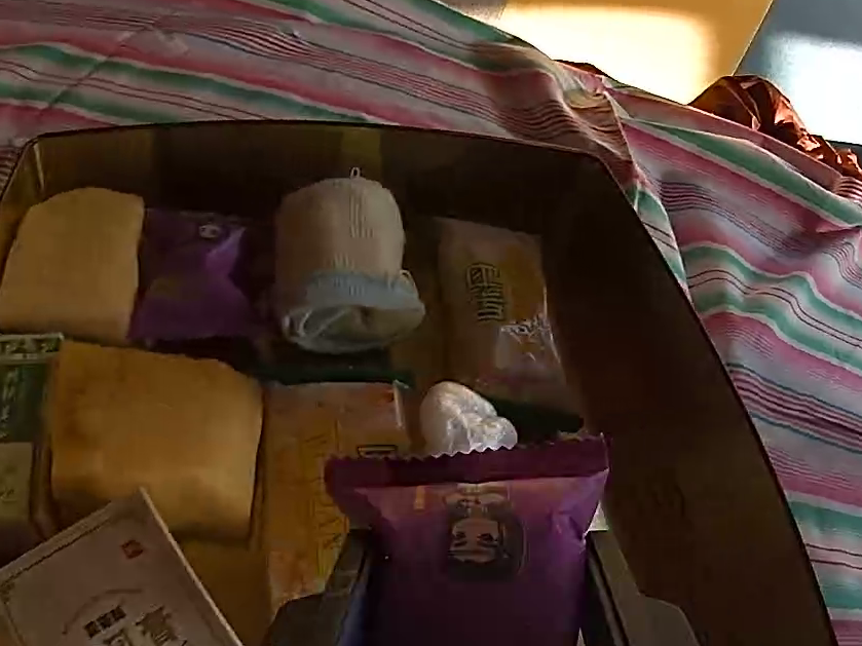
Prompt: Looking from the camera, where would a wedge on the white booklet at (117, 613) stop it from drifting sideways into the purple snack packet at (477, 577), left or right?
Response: Right

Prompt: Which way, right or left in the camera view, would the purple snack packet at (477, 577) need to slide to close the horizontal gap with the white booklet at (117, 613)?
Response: Left

